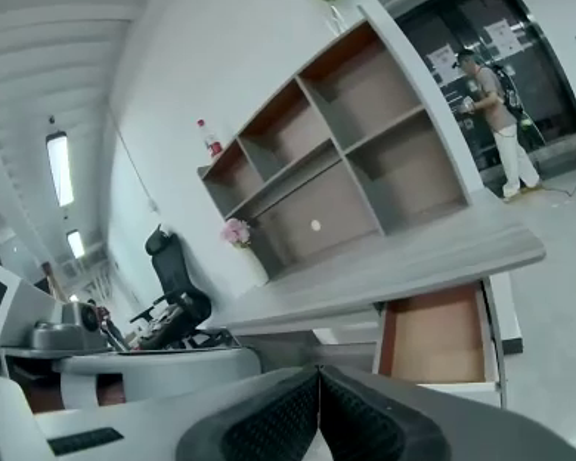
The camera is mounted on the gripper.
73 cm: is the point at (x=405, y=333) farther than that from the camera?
no
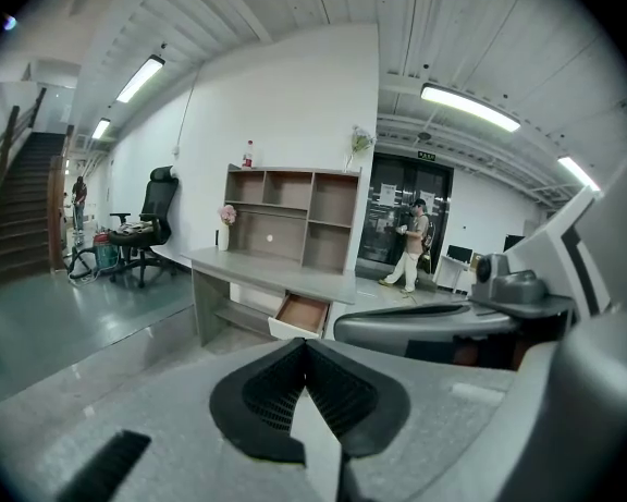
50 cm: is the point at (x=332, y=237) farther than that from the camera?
yes
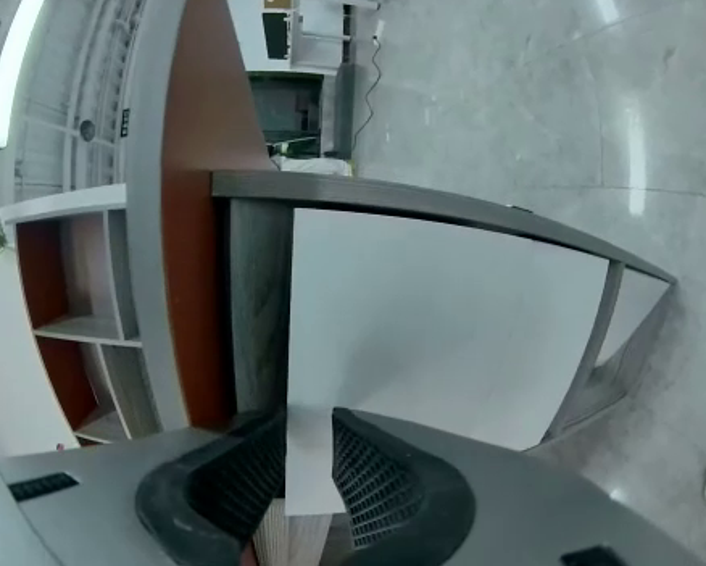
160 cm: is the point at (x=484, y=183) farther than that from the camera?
no
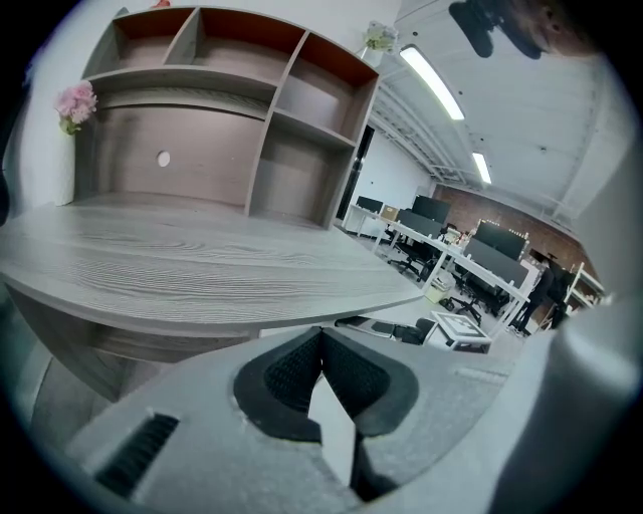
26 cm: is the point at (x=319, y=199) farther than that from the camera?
yes
